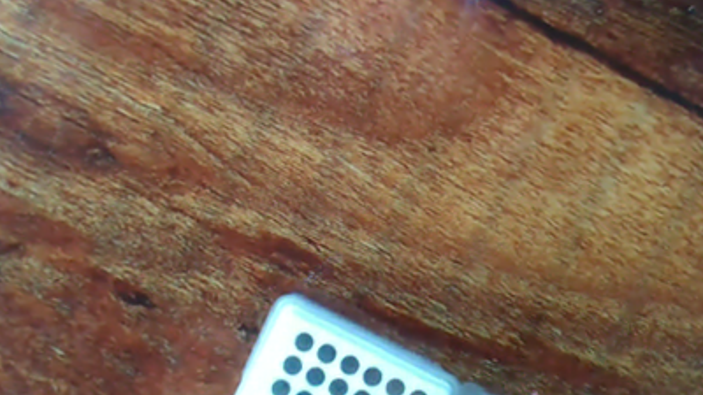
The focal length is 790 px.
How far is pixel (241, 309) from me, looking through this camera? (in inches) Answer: approximately 15.0 in
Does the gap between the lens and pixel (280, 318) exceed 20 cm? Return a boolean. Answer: true
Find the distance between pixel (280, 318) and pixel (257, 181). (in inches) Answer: approximately 3.2 in
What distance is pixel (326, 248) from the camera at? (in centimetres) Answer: approximately 38.3 cm
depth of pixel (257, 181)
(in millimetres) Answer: approximately 384 mm
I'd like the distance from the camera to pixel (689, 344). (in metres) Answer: approximately 0.384 m
